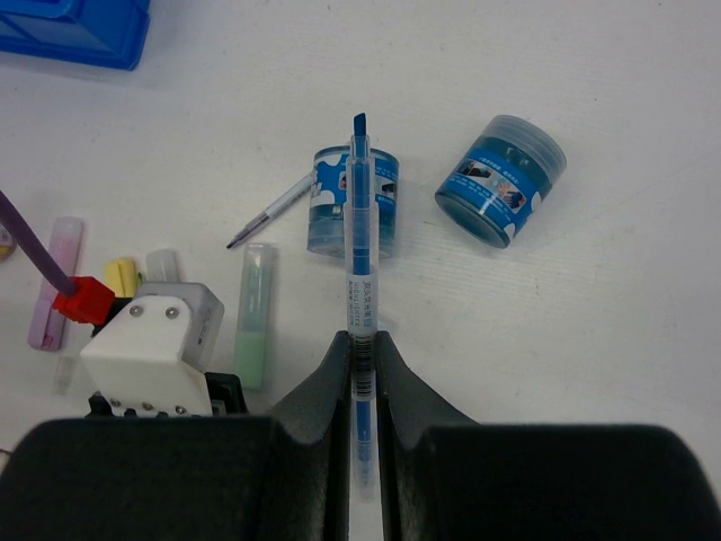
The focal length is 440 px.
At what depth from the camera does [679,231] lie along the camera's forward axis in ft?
1.077

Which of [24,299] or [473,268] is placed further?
[24,299]

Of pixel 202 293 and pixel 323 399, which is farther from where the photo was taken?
pixel 202 293

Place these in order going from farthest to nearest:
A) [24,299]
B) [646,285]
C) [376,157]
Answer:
[24,299] > [646,285] > [376,157]

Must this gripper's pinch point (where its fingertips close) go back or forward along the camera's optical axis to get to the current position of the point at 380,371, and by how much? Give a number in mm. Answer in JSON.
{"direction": "back", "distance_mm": 44}

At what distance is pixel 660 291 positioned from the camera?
0.327m

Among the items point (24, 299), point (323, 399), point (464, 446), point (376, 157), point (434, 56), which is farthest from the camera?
point (24, 299)

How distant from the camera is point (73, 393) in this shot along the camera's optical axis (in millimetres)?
383

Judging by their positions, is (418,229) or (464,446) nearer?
(464,446)

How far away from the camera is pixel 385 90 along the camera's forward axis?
0.369 metres

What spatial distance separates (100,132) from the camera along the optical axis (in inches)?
15.83

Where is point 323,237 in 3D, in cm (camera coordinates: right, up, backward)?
(-3.1, 2.8, -30.7)

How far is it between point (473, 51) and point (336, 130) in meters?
0.130

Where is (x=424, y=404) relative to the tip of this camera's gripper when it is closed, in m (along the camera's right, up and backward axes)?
(0.012, -0.006, 0.065)

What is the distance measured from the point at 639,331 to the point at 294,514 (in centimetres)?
34.8

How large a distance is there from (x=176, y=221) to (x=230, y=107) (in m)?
0.110

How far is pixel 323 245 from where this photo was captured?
30.9 cm

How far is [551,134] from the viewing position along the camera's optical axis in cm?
34.7

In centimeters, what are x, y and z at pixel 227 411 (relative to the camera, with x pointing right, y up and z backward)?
(-8.2, -7.7, -25.3)

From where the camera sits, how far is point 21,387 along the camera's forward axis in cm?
39.1

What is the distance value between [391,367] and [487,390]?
25.4 cm

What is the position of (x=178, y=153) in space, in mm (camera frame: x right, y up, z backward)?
(-169, 109, -389)

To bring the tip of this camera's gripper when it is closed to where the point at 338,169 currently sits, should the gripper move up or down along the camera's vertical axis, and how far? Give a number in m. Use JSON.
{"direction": "up", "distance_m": 0.091}

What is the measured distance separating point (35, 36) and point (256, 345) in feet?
1.082

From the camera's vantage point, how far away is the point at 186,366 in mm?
207

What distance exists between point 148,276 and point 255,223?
0.102m

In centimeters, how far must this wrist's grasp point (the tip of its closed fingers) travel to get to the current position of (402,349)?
20.5
